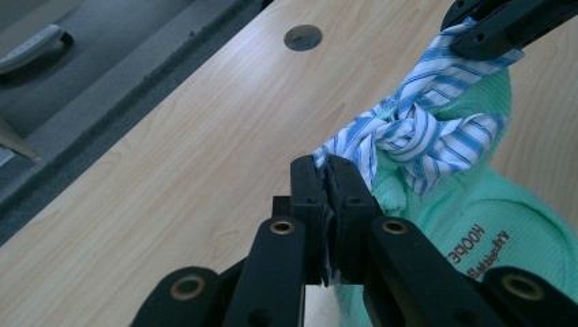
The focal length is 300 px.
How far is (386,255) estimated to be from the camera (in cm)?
6.0

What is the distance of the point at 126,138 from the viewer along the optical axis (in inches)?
13.15

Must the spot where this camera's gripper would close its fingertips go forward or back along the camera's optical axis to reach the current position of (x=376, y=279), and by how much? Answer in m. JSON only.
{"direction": "back", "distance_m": 0.043}

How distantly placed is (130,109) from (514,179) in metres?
1.171

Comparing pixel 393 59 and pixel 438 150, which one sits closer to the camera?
pixel 438 150

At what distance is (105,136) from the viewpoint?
105.7 centimetres

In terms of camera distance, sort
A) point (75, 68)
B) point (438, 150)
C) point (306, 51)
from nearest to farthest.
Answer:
point (438, 150) → point (306, 51) → point (75, 68)

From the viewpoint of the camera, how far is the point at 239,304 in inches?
1.97

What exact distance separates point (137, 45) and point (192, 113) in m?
1.158

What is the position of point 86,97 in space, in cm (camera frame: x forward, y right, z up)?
(116.0, -79.7, 26.0)

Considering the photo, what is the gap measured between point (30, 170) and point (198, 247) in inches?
44.52

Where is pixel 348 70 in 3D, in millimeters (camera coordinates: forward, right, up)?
(336, 69, 106)

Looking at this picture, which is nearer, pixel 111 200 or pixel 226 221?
pixel 226 221

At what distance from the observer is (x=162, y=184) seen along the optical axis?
0.984 ft

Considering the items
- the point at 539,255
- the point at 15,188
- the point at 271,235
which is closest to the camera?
the point at 271,235

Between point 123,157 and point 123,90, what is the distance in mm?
982

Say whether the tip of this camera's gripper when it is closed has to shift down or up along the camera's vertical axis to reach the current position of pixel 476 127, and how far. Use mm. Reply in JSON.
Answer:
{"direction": "up", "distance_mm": 21}

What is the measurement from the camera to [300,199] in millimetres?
78

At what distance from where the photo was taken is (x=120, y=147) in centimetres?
33.0

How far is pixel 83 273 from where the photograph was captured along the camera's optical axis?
0.879ft

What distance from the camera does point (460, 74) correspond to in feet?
0.400

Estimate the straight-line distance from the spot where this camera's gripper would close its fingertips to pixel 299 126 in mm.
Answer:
202

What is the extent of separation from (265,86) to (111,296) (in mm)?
257

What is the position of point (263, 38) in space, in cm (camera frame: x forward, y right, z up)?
(38.0, -3.1, 16.0)

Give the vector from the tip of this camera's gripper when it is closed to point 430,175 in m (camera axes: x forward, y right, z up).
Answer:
(0.001, 0.044, 0.002)

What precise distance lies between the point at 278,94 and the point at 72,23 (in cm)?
160.1

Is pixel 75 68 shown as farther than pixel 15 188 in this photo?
Yes
